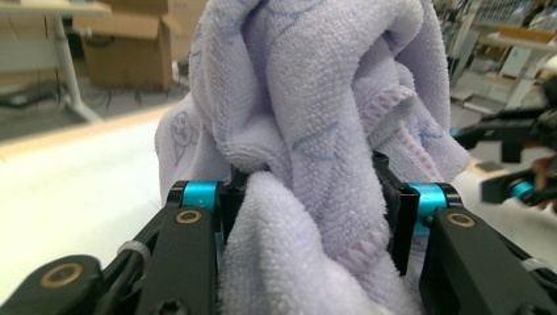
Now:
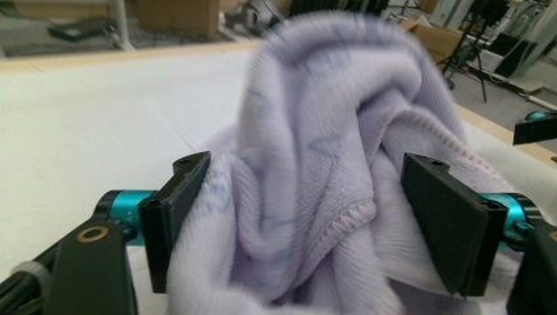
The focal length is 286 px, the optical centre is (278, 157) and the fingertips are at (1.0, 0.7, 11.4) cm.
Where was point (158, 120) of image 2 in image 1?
[131, 192]
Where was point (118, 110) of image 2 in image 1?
[95, 190]
